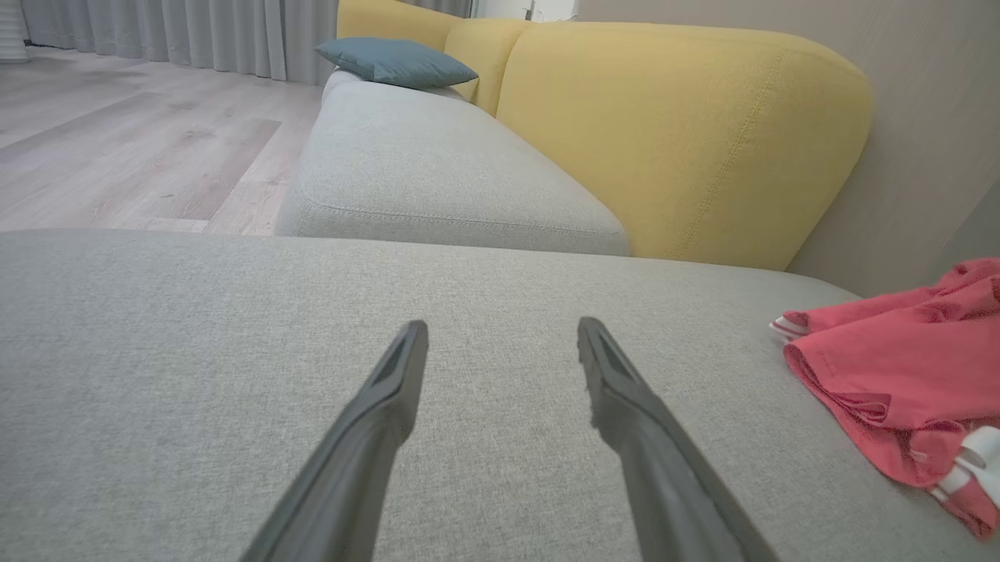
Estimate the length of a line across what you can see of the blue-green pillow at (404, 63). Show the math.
Physical span ~ 65.8 cm
Endpoints: (315, 47), (477, 76)
Span in the image = sqrt((477 - 315)**2 + (76 - 47)**2) = 165 px
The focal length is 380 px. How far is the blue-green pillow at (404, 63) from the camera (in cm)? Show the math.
Distance from the camera = focal length * physical span / span in the image = 380 * 65.8 / 165 = 151.5 cm
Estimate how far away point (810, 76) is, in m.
0.52
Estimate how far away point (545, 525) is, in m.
0.16
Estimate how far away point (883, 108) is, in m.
0.62
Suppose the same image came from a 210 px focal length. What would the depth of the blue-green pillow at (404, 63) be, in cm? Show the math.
Distance from the camera = focal length * physical span / span in the image = 210 * 65.8 / 165 = 83.7 cm
